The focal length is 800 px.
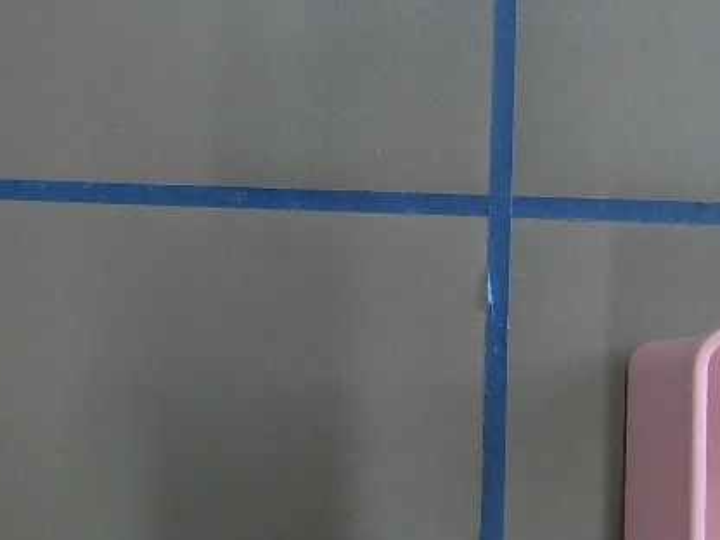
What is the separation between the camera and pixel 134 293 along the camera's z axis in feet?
1.21

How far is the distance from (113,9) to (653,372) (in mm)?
290

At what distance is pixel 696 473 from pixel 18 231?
301 millimetres

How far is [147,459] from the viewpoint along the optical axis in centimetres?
36.6

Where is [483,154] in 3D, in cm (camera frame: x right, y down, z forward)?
(5.7, -5.3, 36.7)

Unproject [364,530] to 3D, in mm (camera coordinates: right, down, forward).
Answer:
(2, 115, 362)

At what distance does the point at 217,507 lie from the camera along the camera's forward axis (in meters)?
0.36

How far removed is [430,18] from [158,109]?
135 mm

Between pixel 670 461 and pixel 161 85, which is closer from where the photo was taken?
pixel 670 461

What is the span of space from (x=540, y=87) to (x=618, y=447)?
6.48 inches

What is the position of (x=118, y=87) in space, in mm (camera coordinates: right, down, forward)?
(-115, -87, 373)

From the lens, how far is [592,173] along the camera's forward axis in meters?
0.36

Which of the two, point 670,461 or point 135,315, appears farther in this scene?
point 135,315

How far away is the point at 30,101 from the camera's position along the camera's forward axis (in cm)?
37.4

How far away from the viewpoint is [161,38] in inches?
14.71

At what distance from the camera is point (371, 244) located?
0.37m

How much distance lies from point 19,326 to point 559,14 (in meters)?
0.29

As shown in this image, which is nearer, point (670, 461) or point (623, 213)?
point (670, 461)

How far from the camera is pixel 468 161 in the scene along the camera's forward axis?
367 millimetres

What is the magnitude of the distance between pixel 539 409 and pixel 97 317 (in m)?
0.20

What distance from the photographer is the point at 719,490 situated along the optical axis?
0.36 meters
